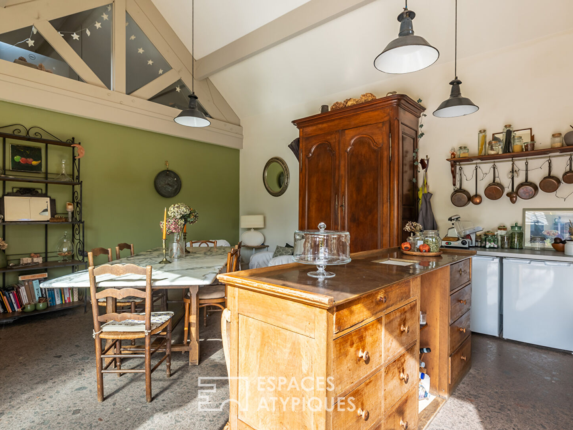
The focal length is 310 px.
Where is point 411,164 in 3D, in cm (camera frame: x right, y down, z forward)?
(151, -62, 387)

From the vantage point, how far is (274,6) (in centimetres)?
421

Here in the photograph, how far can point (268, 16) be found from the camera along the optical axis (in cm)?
435

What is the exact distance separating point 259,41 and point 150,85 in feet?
6.10

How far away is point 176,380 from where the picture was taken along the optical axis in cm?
229

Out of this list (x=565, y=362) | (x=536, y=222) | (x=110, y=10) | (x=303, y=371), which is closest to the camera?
(x=303, y=371)

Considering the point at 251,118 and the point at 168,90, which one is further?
the point at 251,118

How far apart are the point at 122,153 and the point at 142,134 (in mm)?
449

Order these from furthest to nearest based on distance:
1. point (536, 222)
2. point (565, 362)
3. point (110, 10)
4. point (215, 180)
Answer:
point (215, 180)
point (110, 10)
point (536, 222)
point (565, 362)

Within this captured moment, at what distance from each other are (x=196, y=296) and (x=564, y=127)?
3.90 metres

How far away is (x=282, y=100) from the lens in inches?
216

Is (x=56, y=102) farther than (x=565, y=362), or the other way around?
(x=56, y=102)

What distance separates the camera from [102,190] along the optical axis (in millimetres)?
4453

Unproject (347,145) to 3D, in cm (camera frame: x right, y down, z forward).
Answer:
(74, -85, 388)

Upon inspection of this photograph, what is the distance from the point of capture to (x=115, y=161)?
4.58 m

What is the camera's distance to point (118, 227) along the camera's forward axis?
461 cm

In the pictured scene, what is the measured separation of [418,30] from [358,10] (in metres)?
0.73

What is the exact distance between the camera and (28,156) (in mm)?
3779

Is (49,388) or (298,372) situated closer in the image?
(298,372)

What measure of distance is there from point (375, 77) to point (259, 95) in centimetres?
209

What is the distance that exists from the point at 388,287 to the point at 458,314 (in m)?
1.12

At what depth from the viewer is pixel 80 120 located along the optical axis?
13.8 feet

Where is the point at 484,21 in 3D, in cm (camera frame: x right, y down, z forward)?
(208, -204, 338)
